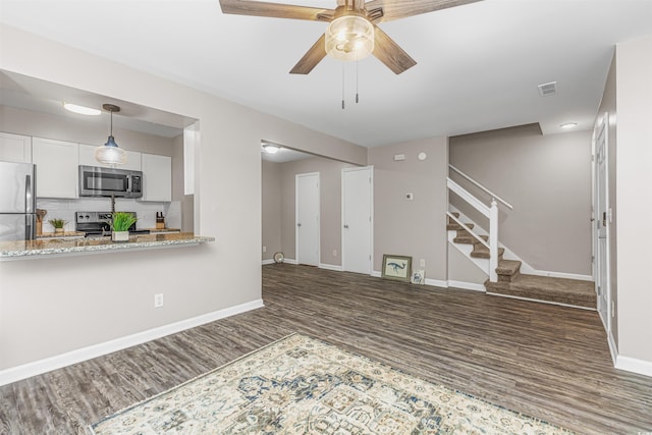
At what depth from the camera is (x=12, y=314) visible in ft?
7.00

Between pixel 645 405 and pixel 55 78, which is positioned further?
pixel 55 78

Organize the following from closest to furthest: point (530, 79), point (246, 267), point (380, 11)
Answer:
point (380, 11) < point (530, 79) < point (246, 267)

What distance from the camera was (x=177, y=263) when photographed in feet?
9.84

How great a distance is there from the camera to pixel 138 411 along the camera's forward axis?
5.84 ft

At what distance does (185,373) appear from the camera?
2.21m

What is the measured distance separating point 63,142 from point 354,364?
15.2ft

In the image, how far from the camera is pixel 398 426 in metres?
1.63

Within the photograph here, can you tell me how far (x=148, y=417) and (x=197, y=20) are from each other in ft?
8.24

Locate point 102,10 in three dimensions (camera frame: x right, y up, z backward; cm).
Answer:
(-143, 133, -189)

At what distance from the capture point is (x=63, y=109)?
12.1ft

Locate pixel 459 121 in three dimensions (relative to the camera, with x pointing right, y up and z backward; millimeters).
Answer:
(1872, 1338, -4121)

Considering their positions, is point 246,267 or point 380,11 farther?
point 246,267

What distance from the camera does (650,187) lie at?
7.04 feet

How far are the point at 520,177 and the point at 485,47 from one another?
3.45 m

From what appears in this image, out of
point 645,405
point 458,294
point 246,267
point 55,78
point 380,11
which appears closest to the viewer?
point 380,11

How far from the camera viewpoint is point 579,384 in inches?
80.1

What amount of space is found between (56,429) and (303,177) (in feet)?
19.3

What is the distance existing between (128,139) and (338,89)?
3.51m

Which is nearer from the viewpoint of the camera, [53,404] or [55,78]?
[53,404]

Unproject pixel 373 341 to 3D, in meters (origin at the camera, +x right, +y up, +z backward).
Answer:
(0.44, -1.16, -2.75)

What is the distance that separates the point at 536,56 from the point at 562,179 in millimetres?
3091

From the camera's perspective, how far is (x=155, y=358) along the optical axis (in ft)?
8.02
